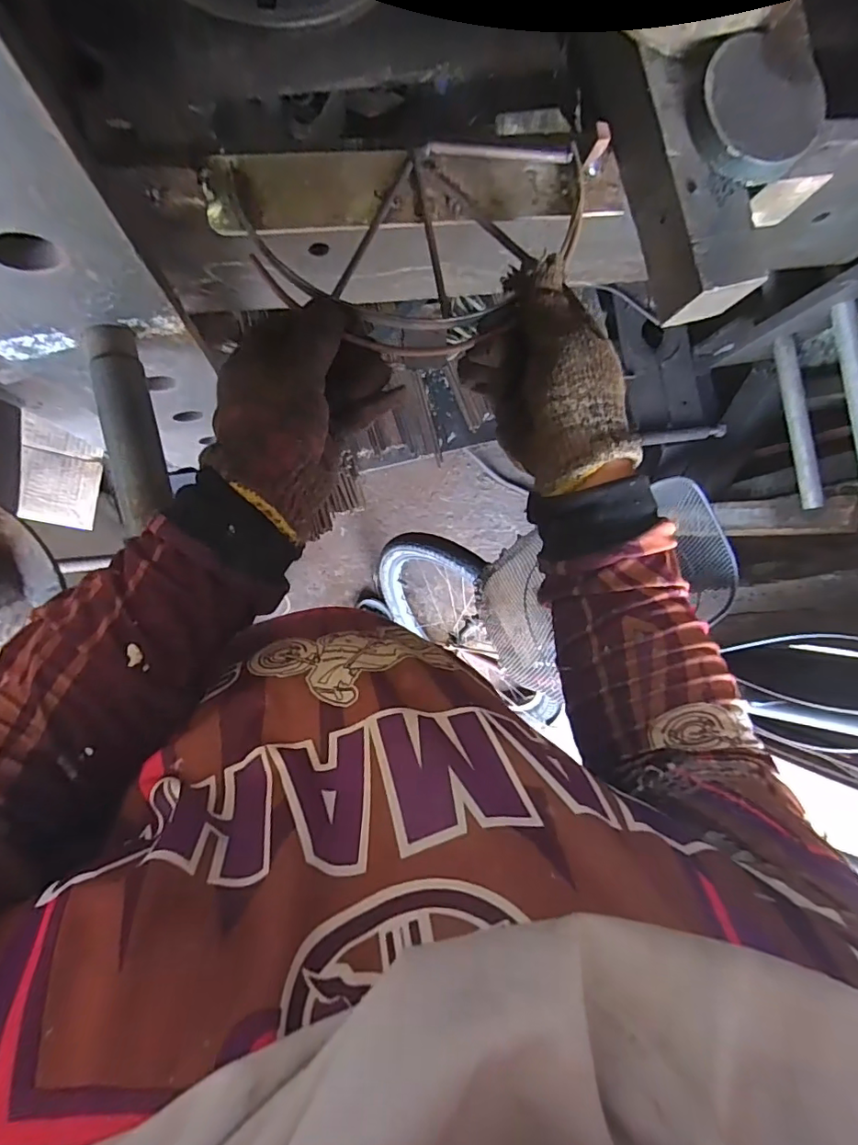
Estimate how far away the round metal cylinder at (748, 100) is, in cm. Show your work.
Edges: (812, 62), (741, 185)
True span ~ 8.9 cm
Span in the image = sqrt((812 - 741)**2 + (185 - 62)**2) = 142 px
Focal length ~ 530 px
Distance = focal length * true span / span in the image = 530 * 8.9 / 142 = 33.2 cm
